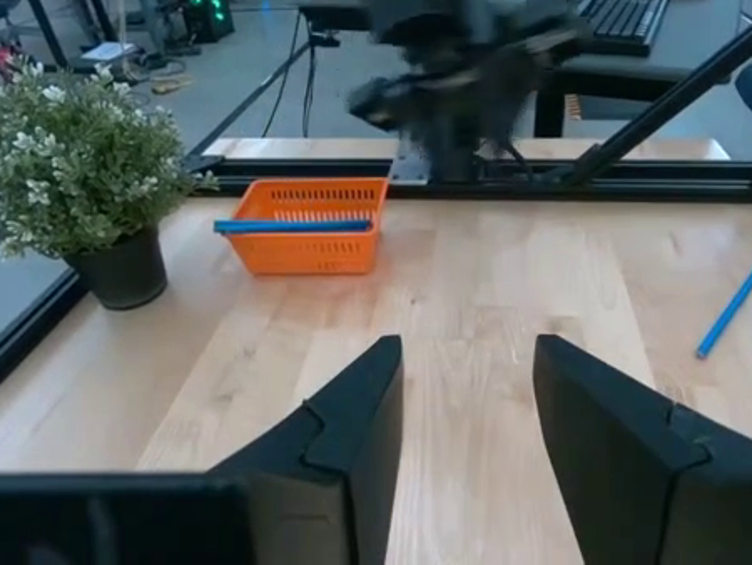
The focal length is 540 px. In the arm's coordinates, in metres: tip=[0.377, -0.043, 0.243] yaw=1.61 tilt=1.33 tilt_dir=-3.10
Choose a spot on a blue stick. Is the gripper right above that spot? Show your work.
Blue stick: at (722, 323)
Going straight down, the gripper lands: below the image
Error right in the image ≈ 0.241 m
Error up in the image ≈ 0.278 m
Image right, in the arm's axes = (cos(yaw), sin(yaw)) = (cos(1.61), sin(1.61)) = (-0.039, 0.999)
Image up, in the arm's axes = (-sin(yaw), cos(yaw)) = (-0.999, -0.039)
Move = error right × image right + error up × image up = 0.241 × (-0.039, 0.999) + 0.278 × (-0.999, -0.039) = (-0.287, 0.230) m
New position = tip + move = (0.377, -0.043) + (-0.287, 0.230) = (0.090, 0.187) m
Distance to move = √((-0.287)² + 0.230²) = 0.368 m
Lined up (within 0.02 m)? 0.368 ≥ 0.02, so no
